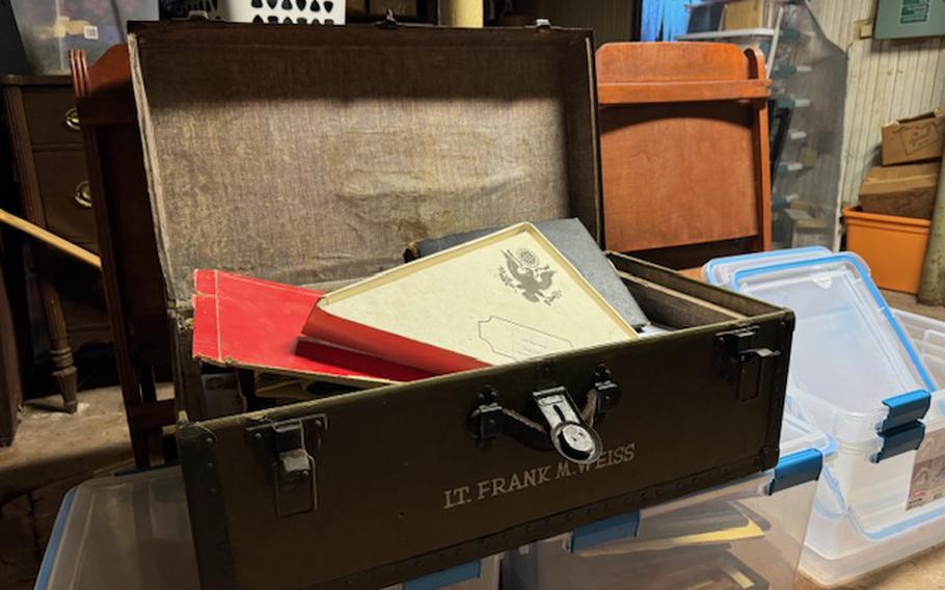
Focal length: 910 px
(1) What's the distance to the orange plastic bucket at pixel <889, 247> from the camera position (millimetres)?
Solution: around 3027 mm
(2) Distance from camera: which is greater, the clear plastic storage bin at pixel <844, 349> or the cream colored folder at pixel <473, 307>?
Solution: the clear plastic storage bin
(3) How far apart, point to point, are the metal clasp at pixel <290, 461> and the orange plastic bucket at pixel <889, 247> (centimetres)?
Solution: around 264.6 cm
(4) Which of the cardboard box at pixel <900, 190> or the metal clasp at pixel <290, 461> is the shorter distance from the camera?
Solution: the metal clasp
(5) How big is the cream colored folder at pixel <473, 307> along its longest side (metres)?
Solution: around 0.368 m
